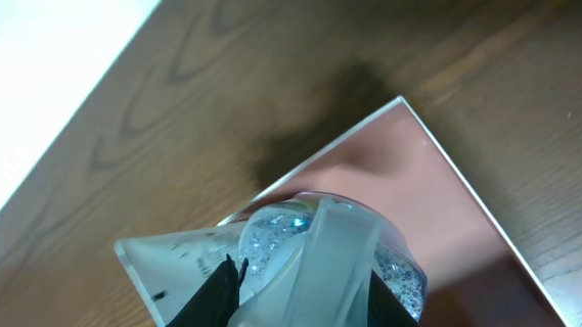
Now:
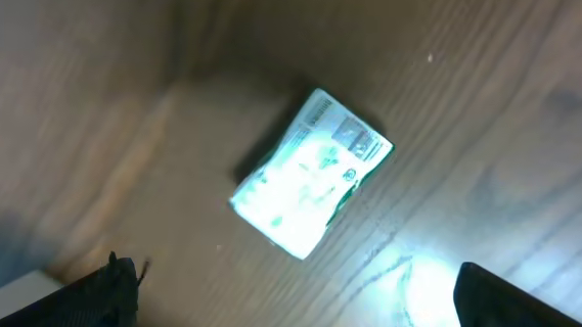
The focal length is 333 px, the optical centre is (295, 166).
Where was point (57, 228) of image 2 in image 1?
[414, 76]
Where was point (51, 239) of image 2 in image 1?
[404, 84]
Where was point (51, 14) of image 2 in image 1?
out of view
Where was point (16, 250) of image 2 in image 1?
[369, 88]
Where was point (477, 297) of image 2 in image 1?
on the gripper
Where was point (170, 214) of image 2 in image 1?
[529, 80]
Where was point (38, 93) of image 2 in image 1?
out of view
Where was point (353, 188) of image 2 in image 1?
out of view
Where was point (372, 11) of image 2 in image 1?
out of view
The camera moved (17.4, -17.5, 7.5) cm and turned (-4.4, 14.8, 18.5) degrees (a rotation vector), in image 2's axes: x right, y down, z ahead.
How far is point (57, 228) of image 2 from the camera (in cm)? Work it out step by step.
Same point in image 1: (414, 76)
Lens distortion: small
With the camera's turn undone = (414, 76) rotated by (4.4, -14.8, -18.5) degrees = (289, 34)
Disparity in x = 289 - 57 = 232 px
Pixels from centre = 289 - 295 = -6 px
Depth = (focal length * move right - pixels from centre * move ahead) / disparity = (333 * 17.4 - (-6) * 7.5) / 232 = (5794.2 - (-45)) / 232 = 5839.2 / 232 = 25.2 cm
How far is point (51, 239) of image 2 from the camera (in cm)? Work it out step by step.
Same point in image 1: (404, 84)
Lens distortion: small
With the camera's turn undone = (404, 84) rotated by (4.4, -14.8, -18.5) degrees = (283, 44)
Disparity in x = 283 - 51 = 232 px
Pixels from centre = 283 - 295 = -12 px
Depth = (focal length * move right - pixels from centre * move ahead) / disparity = (333 * 17.4 - (-12) * 7.5) / 232 = (5794.2 - (-90)) / 232 = 5884.2 / 232 = 25.4 cm
